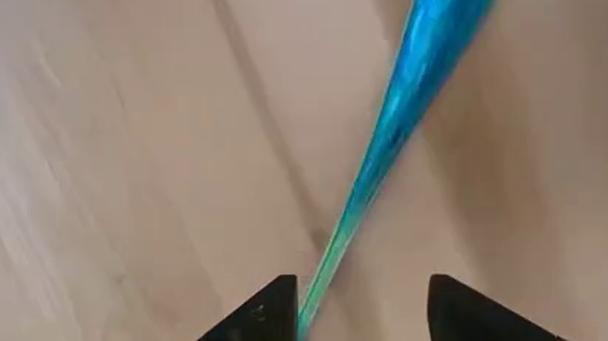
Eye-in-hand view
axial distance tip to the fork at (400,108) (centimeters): 5
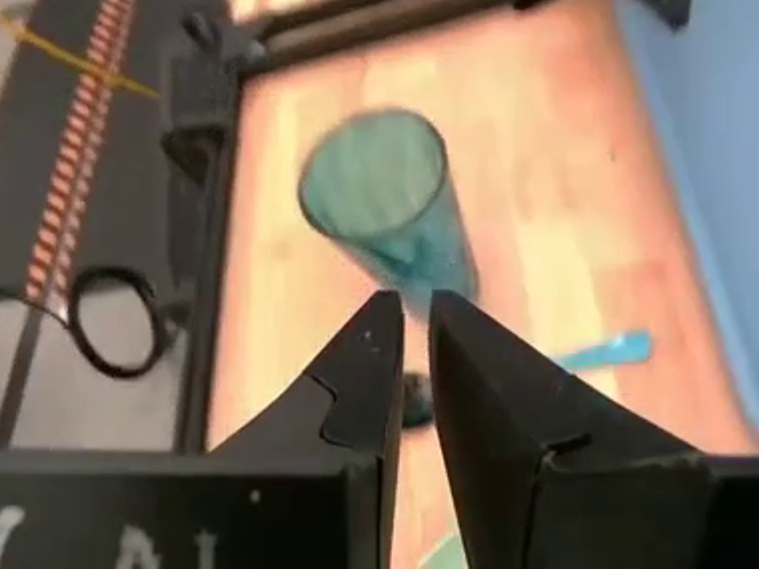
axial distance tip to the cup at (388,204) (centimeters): 29
